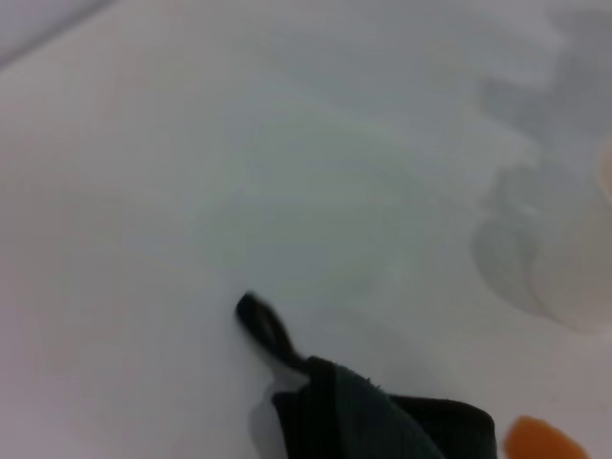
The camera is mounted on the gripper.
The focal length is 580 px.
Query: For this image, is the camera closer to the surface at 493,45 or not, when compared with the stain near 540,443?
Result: No
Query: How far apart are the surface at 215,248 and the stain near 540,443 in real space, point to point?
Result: 6.6 inches
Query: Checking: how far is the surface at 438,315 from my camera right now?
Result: 11.1 inches
